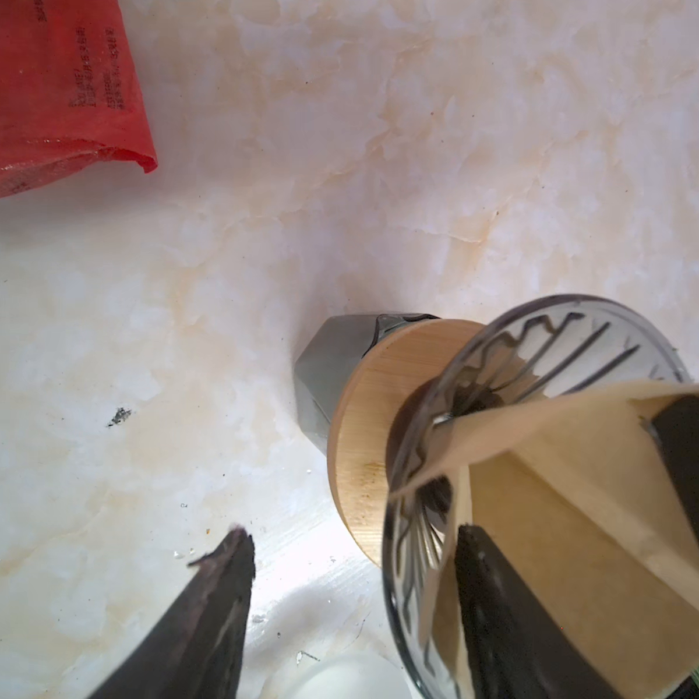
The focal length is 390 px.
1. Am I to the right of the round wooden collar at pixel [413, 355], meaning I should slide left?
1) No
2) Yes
1
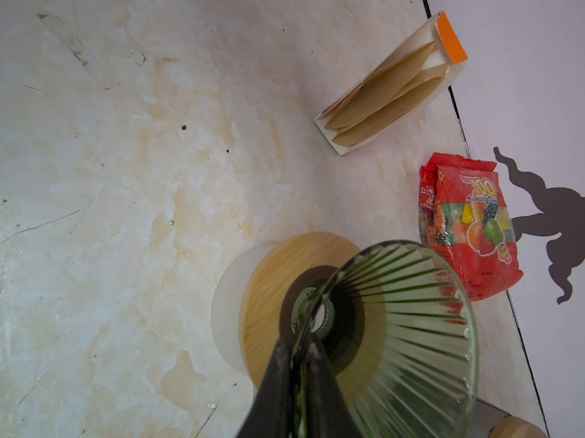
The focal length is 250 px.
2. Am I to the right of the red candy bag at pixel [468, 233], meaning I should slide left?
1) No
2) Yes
1
